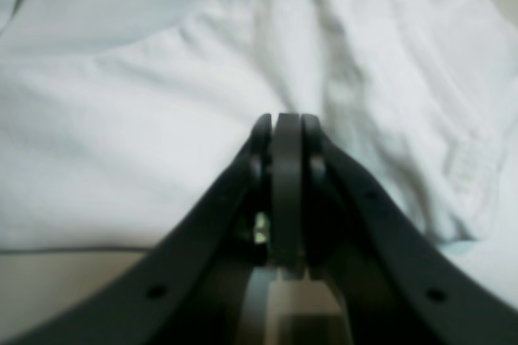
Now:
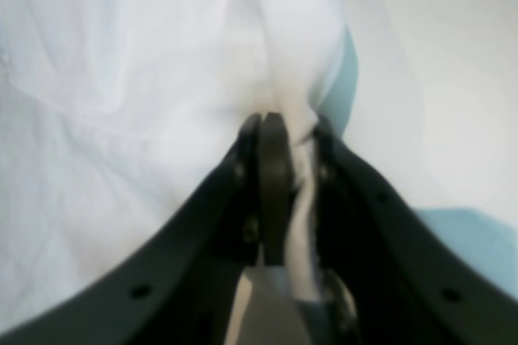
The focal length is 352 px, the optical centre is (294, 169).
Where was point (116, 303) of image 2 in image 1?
on the gripper
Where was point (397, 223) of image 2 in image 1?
on the gripper
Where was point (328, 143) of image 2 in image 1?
on the gripper
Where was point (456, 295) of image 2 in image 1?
on the gripper
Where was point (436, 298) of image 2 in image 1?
on the gripper
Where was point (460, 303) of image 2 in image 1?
on the gripper
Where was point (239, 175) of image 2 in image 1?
on the gripper
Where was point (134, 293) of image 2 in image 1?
on the gripper
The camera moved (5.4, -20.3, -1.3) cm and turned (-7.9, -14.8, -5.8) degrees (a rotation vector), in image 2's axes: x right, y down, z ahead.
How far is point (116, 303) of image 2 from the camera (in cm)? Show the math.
Same point in image 1: it moves with the camera, so can't triangulate
Depth by eye ≈ 5.3 cm
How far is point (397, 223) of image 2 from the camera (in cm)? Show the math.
Same point in image 1: it moves with the camera, so can't triangulate
Depth by eye ≈ 7.2 cm
